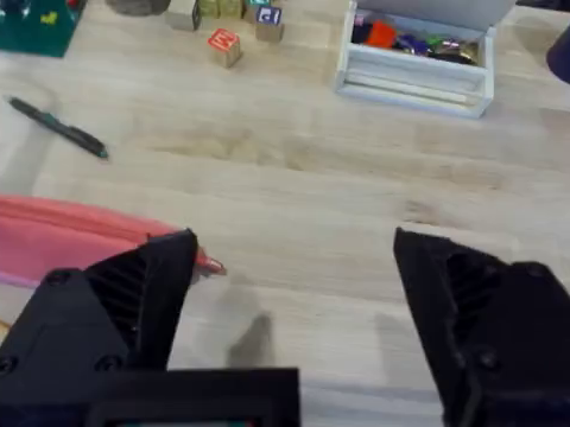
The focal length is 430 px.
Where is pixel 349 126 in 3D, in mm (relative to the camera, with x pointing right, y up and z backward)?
(77, 104, -516)

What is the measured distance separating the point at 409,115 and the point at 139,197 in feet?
1.078

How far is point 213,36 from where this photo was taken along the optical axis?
519 mm

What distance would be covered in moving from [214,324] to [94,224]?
14.5 cm

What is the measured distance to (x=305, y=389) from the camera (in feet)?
1.323

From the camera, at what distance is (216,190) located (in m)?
0.475

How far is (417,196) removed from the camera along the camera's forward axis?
48.4 centimetres

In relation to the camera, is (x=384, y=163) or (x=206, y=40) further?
(x=206, y=40)

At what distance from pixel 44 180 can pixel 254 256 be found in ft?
0.790

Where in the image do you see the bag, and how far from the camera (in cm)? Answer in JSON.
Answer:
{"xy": [38, 231], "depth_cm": 36.1}

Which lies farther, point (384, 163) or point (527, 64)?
point (527, 64)

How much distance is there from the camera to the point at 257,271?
443mm

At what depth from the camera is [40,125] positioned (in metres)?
0.495

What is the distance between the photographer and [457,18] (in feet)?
1.701

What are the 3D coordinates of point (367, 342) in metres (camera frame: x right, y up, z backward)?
(0.080, -0.125, -0.422)

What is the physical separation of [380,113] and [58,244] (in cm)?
37.5

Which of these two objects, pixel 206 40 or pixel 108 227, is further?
pixel 206 40

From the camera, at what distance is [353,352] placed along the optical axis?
418mm
